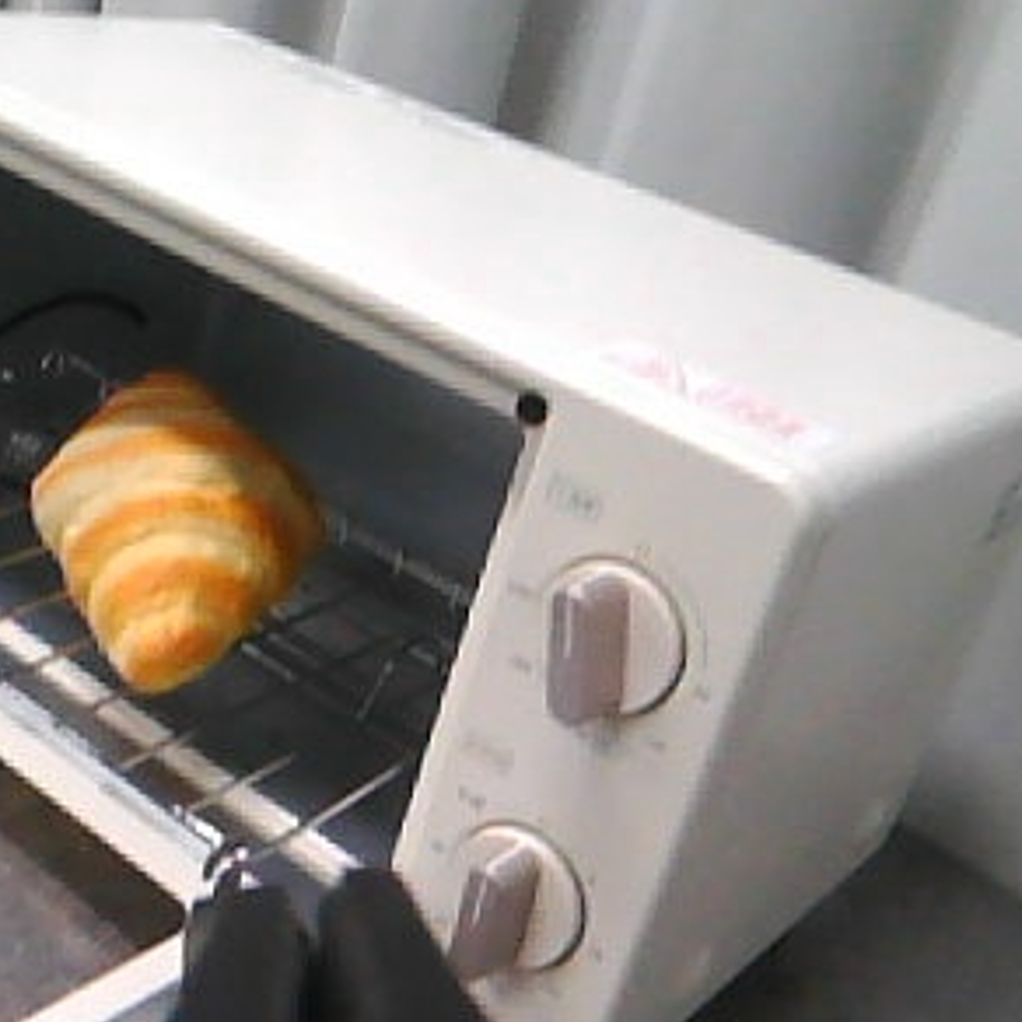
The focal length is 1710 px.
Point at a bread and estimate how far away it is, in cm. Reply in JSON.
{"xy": [173, 519], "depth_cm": 47.0}
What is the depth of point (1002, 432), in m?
0.438
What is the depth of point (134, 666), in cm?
45.2
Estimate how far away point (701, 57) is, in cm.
64.4
